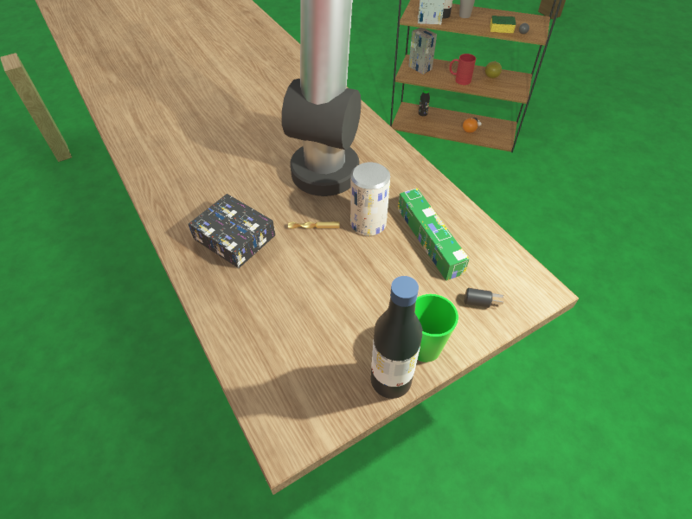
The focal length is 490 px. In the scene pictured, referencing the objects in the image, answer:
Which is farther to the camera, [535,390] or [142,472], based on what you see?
[535,390]

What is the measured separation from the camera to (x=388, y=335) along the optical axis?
586mm

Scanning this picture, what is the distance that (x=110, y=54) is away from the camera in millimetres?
1297

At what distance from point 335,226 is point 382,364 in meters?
0.335

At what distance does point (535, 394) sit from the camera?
1576 millimetres

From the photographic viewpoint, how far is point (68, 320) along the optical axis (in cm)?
175.9

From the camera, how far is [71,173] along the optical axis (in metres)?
2.249

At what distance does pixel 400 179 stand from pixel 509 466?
959mm

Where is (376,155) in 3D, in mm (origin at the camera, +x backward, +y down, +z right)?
(-1034, -218, 64)

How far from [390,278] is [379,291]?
33 millimetres

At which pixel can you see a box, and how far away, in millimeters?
[232, 230], 848 millimeters

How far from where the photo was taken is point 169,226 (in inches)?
35.90

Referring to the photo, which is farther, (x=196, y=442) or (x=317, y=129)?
(x=196, y=442)

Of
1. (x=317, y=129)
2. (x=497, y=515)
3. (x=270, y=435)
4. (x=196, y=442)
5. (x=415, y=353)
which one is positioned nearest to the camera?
(x=415, y=353)

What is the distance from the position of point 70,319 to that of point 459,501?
4.697 ft

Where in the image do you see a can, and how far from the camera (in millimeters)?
(369, 198), 816 millimeters

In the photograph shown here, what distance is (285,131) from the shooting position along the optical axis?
0.886 meters

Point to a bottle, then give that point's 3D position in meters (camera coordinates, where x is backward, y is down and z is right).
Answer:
(396,341), at (-0.585, 0.097, 0.060)

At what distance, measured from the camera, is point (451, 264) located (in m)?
0.797

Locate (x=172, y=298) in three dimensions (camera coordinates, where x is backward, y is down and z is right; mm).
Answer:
(-1814, 145, -637)
